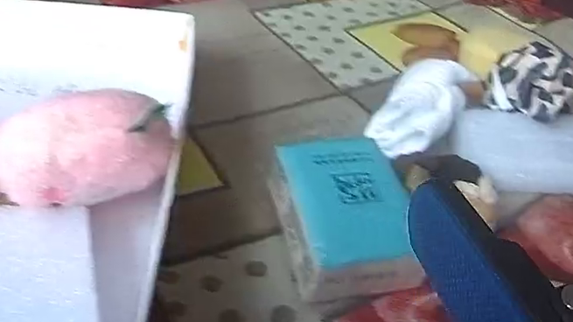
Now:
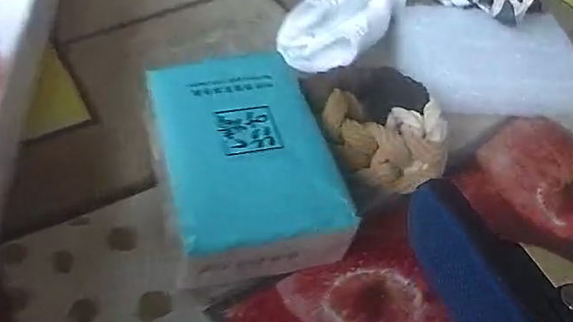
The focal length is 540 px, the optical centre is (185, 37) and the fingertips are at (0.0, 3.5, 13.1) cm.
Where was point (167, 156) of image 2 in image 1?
[297, 203]
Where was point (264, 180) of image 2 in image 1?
[370, 221]
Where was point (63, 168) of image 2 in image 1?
[205, 218]
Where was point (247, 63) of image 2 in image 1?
[351, 144]
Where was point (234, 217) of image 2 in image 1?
[351, 244]
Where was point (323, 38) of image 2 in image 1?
[402, 131]
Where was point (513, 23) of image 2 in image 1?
[547, 120]
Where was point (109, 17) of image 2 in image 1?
[227, 111]
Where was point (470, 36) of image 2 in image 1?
[513, 132]
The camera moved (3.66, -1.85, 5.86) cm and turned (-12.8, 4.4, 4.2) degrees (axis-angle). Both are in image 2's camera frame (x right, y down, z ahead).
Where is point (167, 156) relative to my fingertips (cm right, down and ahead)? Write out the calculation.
In image 1: (297, 203)
Lens distortion: too large to triangulate
Depth: about 15.2 cm
Right of the camera = (x - centre x) * depth / focal length = (167 - 185) * 15.2 / 540 = -0.5 cm
Down from the camera = (y - centre y) * depth / focal length = (156 - 37) * 15.2 / 540 = 3.3 cm
Offset = (right, down, depth) - fingertips = (-0.5, 3.3, 15.2) - (0.0, 3.5, 13.1) = (-0.5, -0.2, 2.1) cm
Between the fingers? no
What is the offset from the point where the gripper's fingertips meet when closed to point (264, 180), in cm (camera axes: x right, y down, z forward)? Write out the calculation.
In image 1: (370, 221)
Lens distortion: too large to triangulate
Depth: about 14.5 cm
Right of the camera: about 2.2 cm
Down from the camera: about 4.0 cm
Offset = (right, down, depth) - fingertips = (2.2, 4.0, 14.5) - (0.0, 3.5, 13.1) = (2.2, 0.5, 1.4) cm
Between the fingers? maybe
